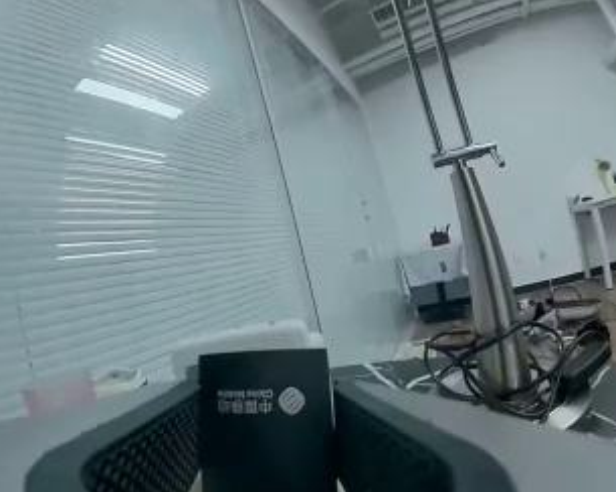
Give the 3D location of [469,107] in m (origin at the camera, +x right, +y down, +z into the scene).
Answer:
(1.718, -1.421, 2.895)

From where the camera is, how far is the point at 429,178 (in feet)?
10.310

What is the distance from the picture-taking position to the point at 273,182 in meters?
1.120

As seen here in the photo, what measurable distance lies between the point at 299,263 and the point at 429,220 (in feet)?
8.019

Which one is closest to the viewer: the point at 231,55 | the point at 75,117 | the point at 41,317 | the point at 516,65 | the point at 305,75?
the point at 41,317

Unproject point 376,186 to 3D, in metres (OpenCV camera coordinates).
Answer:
(0.636, -0.543, 2.776)

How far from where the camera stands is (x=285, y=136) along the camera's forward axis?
129.4 centimetres

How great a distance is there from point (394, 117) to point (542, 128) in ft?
5.071

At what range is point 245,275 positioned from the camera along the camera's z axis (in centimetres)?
86.8

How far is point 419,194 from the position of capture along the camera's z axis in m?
3.196

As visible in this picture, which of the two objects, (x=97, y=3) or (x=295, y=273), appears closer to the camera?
(x=97, y=3)

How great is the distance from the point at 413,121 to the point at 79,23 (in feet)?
10.639

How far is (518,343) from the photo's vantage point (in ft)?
0.756

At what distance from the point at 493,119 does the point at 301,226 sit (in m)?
2.795

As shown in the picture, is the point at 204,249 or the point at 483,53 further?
the point at 483,53

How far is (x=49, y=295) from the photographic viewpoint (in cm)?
39.8

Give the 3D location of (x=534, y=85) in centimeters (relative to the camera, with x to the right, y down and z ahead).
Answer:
(235.7, -159.8, 258.4)

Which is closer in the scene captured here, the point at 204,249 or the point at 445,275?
the point at 204,249

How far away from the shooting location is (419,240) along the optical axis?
323.8 cm

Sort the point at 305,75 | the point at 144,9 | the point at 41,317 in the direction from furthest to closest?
the point at 305,75, the point at 144,9, the point at 41,317

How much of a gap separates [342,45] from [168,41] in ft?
9.836

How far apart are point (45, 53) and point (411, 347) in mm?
2433

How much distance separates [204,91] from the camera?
0.878m
